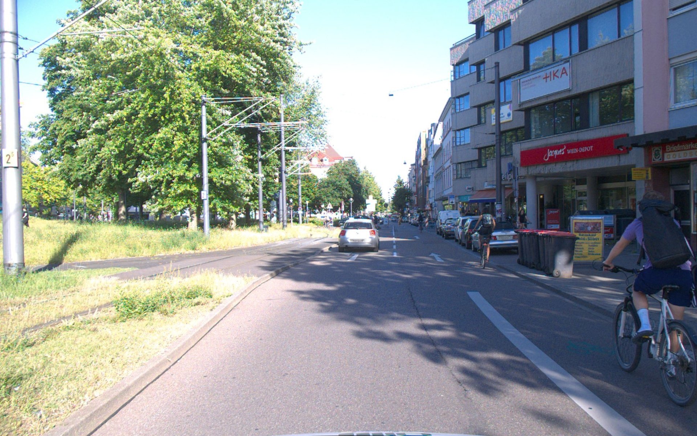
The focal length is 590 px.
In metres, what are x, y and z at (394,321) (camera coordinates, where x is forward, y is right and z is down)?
(8.77, 0.61, 1.52)

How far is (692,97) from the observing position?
19.3 m

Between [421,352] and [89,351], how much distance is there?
361 centimetres

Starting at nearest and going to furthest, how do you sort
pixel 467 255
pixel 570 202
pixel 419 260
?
pixel 419 260 → pixel 467 255 → pixel 570 202

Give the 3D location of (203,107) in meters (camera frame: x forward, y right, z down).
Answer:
(31.27, -8.05, -5.47)

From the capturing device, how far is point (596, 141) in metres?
30.0

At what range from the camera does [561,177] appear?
130 feet

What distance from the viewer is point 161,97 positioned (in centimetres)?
3059

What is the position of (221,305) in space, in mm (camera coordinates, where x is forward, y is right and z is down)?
(9590, -2169, 1409)

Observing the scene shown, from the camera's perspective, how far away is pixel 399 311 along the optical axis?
32.0 feet

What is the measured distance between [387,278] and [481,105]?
44.7 metres

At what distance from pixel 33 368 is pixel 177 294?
4178 mm

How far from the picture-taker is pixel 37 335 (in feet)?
25.1

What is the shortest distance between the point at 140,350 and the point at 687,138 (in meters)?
18.7

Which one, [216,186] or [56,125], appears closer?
[216,186]

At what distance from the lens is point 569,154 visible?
31861mm

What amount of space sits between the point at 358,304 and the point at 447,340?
128 inches

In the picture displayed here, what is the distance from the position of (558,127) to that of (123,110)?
26341 mm

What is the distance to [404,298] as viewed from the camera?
36.5 feet

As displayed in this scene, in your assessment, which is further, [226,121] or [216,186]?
[216,186]

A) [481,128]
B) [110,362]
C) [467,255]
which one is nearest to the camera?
[110,362]

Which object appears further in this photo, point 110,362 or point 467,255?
point 467,255

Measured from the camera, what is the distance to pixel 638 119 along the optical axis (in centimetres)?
2094
